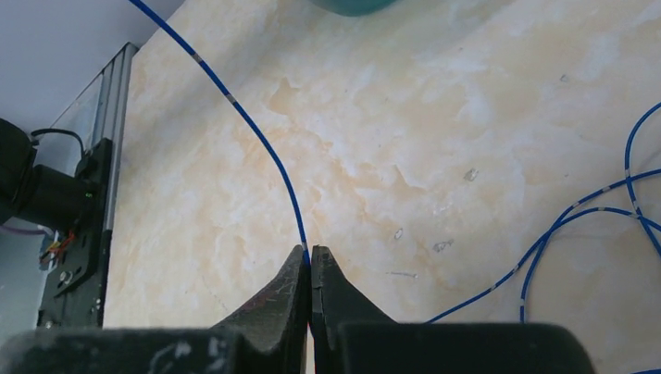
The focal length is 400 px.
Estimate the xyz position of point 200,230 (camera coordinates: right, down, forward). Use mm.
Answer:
(-105, 35, 322)

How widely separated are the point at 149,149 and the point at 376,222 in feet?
1.05

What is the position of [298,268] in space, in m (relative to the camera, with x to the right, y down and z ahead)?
(-0.009, 0.024, 0.115)

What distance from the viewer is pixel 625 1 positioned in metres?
0.19

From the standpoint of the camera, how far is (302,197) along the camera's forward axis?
10.49 inches

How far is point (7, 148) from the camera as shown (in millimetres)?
384

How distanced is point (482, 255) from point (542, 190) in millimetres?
39

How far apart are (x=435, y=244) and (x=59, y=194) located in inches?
16.22

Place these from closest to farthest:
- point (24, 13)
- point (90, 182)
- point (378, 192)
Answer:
point (378, 192)
point (90, 182)
point (24, 13)

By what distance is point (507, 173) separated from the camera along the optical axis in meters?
0.19

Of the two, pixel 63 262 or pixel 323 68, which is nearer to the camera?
pixel 323 68

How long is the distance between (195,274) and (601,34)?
0.954 ft

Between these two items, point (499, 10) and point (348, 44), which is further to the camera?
point (348, 44)

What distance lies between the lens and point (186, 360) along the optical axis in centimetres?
3.1

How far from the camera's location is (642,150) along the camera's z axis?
0.529 feet

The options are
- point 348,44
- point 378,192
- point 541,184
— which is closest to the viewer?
point 541,184

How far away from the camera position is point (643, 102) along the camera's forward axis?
168mm

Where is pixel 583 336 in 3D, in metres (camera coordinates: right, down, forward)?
(0.095, 0.056, 0.148)

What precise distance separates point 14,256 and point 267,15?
19.58 inches

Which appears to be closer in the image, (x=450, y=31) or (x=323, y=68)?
(x=450, y=31)

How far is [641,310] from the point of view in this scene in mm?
141

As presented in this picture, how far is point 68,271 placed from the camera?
415 mm

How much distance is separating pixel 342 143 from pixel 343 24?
11.1 centimetres
